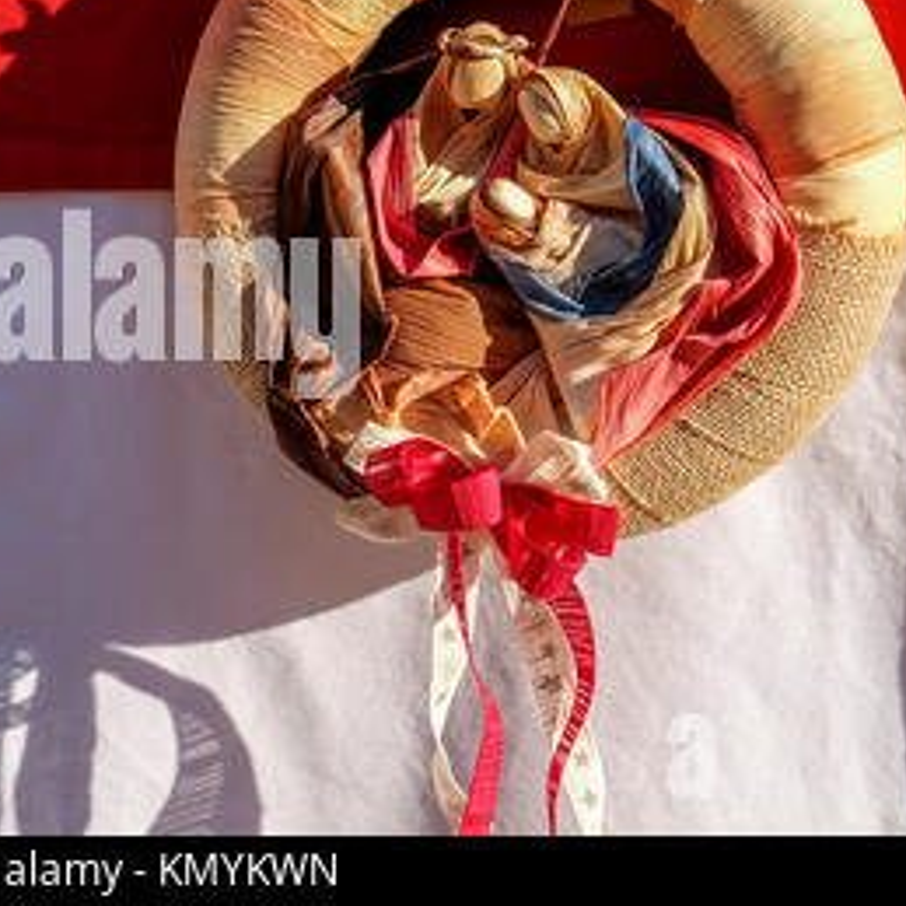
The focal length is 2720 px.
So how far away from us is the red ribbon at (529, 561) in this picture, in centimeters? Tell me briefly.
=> In camera coordinates, the red ribbon at (529, 561) has a depth of 112.5 cm.
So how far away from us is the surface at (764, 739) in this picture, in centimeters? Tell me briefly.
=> In camera coordinates, the surface at (764, 739) has a depth of 121.8 cm.
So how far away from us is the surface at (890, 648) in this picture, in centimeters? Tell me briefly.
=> In camera coordinates, the surface at (890, 648) has a depth of 121.3 cm.
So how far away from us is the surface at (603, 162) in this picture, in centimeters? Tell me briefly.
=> In camera coordinates, the surface at (603, 162) has a depth of 111.7 cm.
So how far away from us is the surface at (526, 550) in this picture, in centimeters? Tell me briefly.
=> In camera coordinates, the surface at (526, 550) has a depth of 112.4 cm.
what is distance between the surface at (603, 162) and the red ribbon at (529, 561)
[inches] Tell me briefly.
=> The 3D distance between the surface at (603, 162) and the red ribbon at (529, 561) comes to 6.6 in.
